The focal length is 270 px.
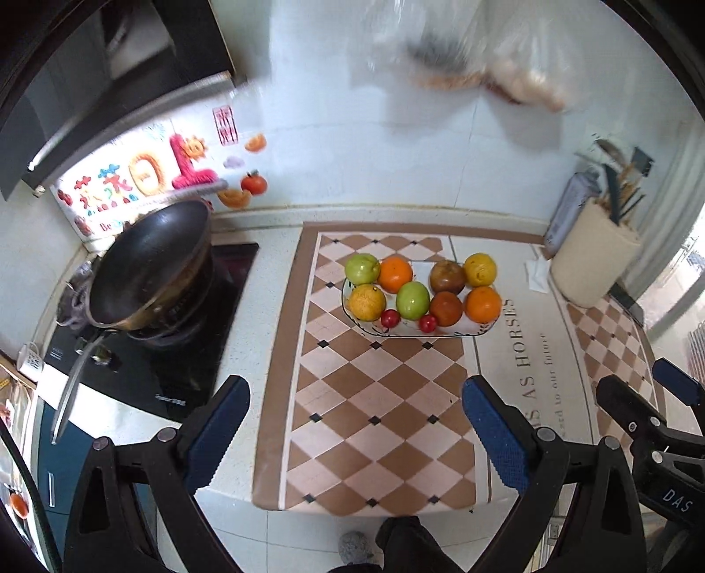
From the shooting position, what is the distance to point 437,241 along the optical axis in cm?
56.2

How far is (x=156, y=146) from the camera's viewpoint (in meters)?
0.408

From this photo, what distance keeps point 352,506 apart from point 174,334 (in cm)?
41.4

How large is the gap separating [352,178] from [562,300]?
52.1cm

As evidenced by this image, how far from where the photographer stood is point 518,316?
1.451 ft

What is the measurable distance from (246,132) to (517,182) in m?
0.579

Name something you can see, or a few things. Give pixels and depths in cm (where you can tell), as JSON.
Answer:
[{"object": "dark wok", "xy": [150, 269], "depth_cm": 45.2}, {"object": "oval plate", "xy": [441, 333], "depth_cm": 41.0}, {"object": "brown-red fruit", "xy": [446, 309], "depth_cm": 39.2}, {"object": "yellow-orange citrus", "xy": [366, 302], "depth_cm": 40.2}, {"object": "cream utensil holder", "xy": [593, 260]}, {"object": "crumpled tissue", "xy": [536, 276], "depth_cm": 47.3}]

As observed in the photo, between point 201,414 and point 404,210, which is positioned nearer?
point 201,414

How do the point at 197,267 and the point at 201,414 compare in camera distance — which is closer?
the point at 201,414

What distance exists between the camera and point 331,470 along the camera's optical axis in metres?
0.310

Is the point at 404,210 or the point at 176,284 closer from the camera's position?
the point at 176,284

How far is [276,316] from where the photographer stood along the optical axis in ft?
1.505

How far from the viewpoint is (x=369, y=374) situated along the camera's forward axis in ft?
1.291

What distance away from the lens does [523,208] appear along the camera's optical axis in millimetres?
537

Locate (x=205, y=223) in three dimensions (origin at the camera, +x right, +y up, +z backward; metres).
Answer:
(-0.242, 0.124, -0.382)

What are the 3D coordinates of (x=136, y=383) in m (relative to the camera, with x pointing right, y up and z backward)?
(-0.410, -0.160, -0.368)

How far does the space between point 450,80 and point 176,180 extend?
1.979 ft

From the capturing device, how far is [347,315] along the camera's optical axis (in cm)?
42.4
